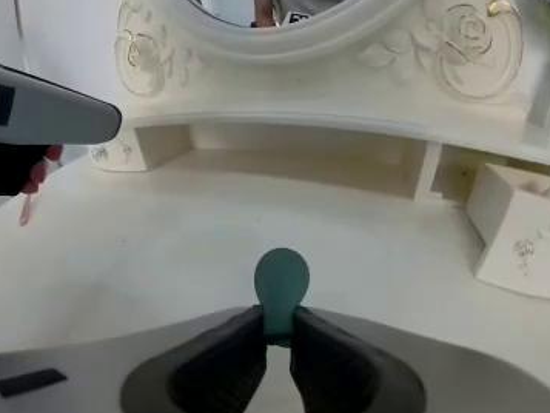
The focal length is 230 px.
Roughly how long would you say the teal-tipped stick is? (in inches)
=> 2 in
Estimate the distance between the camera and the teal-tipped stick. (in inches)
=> 4 in
